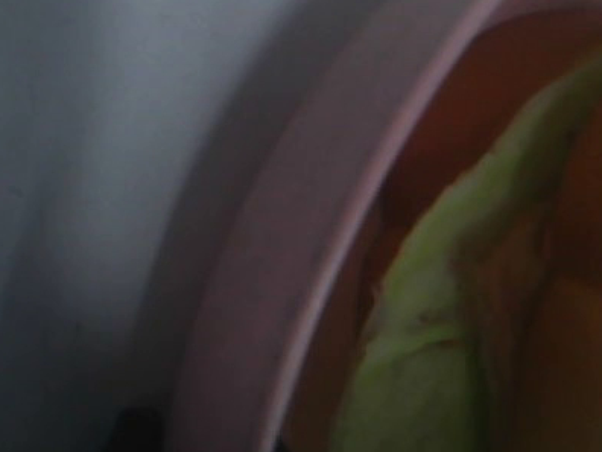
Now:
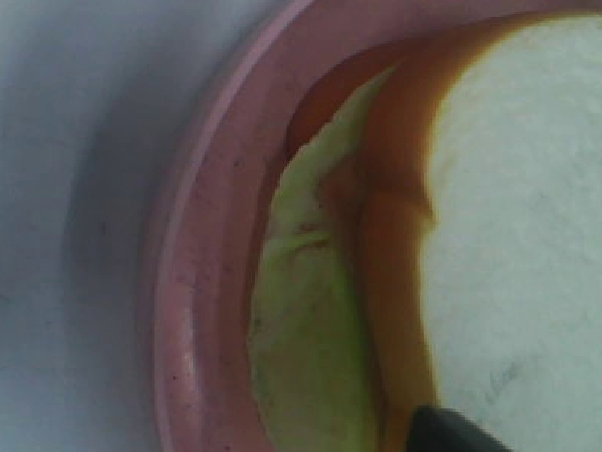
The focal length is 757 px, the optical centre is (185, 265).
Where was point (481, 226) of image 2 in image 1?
out of view
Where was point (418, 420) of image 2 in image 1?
on the gripper
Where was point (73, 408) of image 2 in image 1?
out of view
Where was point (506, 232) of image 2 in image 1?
out of view
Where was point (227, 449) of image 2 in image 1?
out of view
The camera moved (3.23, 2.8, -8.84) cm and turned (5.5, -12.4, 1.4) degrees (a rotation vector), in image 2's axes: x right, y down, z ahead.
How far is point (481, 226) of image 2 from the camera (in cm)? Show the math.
In image 1: out of view, so can't triangulate
Depth: about 18.6 cm
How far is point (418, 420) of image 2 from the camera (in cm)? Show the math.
In image 1: it moves with the camera, so can't triangulate
Depth: about 11.5 cm
